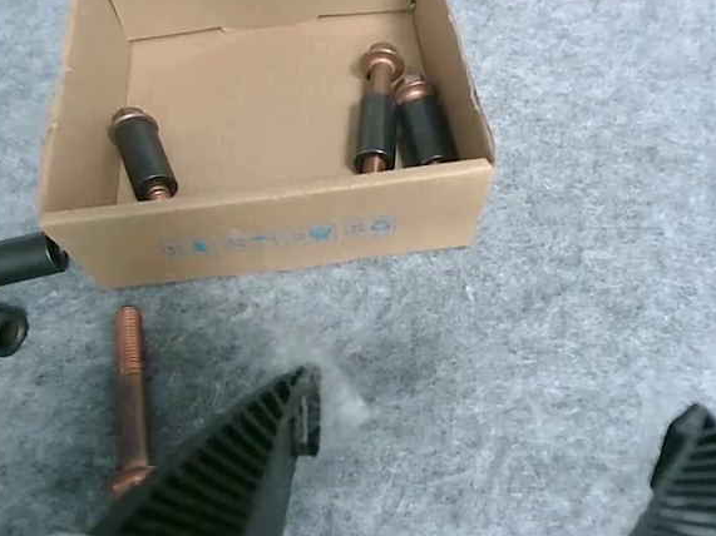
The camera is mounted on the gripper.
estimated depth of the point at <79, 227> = 18.9 centimetres
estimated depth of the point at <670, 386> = 20.3 centimetres
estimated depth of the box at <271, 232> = 20.6 centimetres
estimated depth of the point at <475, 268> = 23.0 centimetres
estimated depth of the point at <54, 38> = 30.1 centimetres
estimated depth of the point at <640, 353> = 20.9 centimetres
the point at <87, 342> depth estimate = 22.0 centimetres
